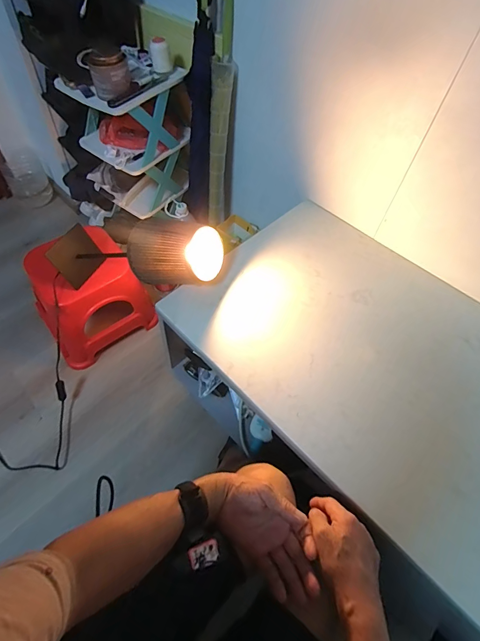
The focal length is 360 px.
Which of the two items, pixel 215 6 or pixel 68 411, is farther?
pixel 68 411

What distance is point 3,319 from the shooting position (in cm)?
110.4

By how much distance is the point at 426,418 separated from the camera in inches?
24.05

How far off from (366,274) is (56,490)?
0.89 metres

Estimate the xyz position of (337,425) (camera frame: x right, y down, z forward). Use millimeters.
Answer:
(157, 167, 615)

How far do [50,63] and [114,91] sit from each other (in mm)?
224

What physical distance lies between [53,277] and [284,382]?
2.065 feet

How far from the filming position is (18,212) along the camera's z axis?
1283 mm

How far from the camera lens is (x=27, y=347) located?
1.05 m

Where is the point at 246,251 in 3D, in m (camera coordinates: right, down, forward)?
(0.012, -0.155, 0.781)

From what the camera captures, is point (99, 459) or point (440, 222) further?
point (99, 459)

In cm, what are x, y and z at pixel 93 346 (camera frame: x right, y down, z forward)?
(-42.4, 7.0, 102.6)

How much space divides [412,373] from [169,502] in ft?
1.50

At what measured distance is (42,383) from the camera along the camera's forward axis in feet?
3.28

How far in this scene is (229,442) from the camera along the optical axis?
97.3 centimetres

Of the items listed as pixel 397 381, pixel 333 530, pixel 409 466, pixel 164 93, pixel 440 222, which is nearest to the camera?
pixel 333 530

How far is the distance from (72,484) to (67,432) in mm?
125

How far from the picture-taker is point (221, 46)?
775 millimetres

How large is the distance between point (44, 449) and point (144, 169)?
2.480 feet

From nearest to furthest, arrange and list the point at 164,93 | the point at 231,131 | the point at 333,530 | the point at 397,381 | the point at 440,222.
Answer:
the point at 333,530, the point at 397,381, the point at 440,222, the point at 164,93, the point at 231,131

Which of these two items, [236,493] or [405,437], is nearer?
[236,493]

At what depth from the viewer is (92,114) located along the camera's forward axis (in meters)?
0.88

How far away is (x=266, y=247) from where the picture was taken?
2.608ft
